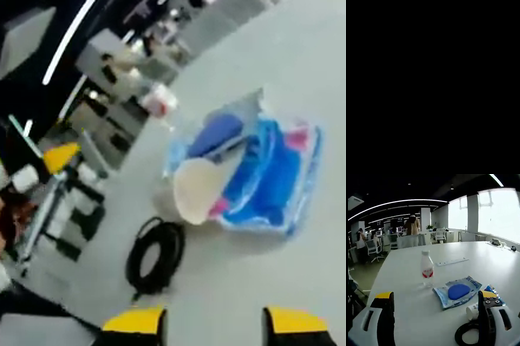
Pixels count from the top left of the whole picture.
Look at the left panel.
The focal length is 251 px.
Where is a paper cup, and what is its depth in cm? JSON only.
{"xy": [195, 189], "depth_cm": 27.9}
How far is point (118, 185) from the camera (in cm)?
66.5
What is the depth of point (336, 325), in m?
0.134
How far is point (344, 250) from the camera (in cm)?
16.2
